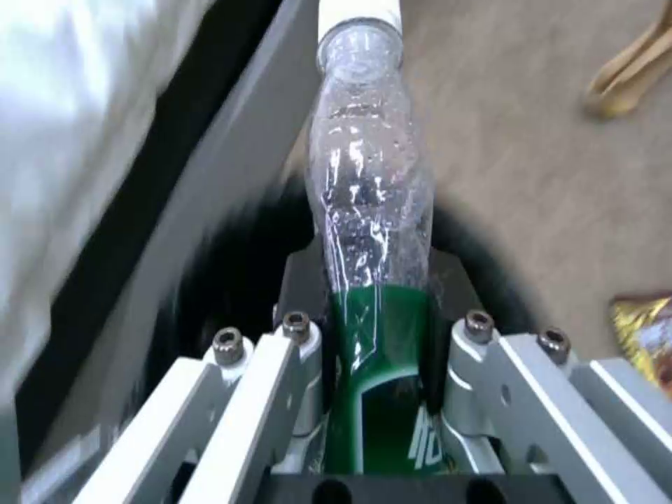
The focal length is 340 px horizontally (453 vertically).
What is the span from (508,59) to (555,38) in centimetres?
8.8

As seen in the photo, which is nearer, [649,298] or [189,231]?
[649,298]

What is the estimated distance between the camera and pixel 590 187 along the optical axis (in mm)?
529

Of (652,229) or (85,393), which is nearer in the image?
(652,229)

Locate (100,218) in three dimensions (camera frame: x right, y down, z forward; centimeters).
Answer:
(-37.4, -4.2, 53.5)

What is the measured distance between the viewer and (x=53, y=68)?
44.4 cm

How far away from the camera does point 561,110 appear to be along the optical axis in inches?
24.00

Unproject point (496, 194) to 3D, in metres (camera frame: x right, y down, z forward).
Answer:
(0.278, -0.076, 0.590)

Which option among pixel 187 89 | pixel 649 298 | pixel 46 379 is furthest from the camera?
pixel 187 89

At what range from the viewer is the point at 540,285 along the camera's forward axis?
1.632 ft

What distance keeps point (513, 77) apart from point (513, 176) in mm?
200

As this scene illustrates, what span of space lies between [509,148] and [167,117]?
631 mm

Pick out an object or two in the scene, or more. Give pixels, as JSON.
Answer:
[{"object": "green label", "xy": [379, 336]}, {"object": "bottle", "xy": [370, 230]}]

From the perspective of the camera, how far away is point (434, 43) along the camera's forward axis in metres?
0.84

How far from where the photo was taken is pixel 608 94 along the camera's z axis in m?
0.56

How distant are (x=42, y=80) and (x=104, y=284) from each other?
0.24 m

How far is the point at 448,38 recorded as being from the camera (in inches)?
32.48

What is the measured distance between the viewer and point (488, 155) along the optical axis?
2.076ft
